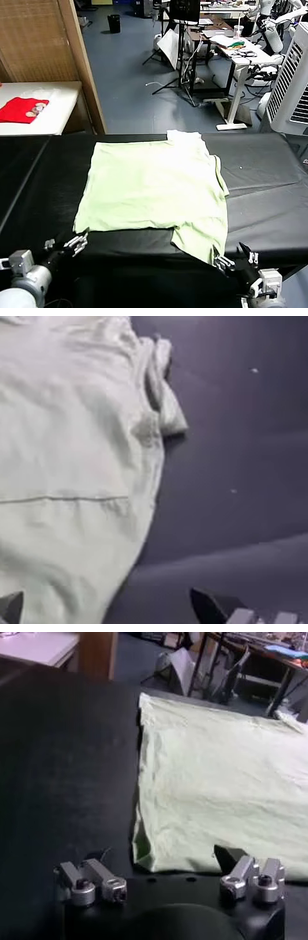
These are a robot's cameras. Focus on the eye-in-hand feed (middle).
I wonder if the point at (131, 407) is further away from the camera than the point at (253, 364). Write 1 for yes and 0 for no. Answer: 0
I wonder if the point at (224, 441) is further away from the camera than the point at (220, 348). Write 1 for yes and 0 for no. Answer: 0
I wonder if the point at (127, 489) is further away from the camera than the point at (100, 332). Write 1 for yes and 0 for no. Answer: 0
